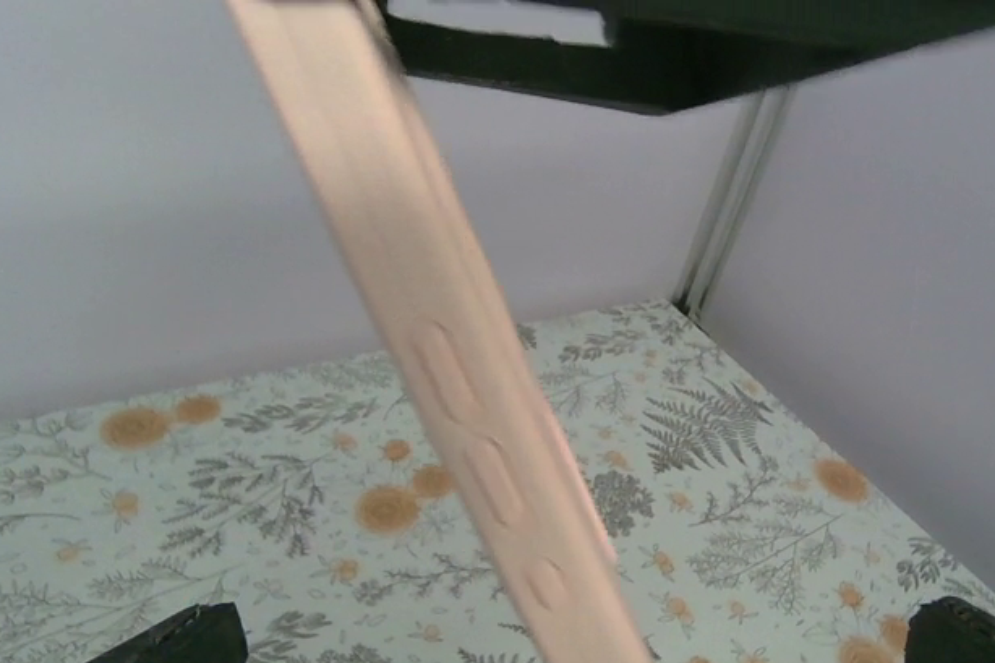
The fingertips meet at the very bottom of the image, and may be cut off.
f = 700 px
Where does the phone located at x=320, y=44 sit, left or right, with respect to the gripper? left
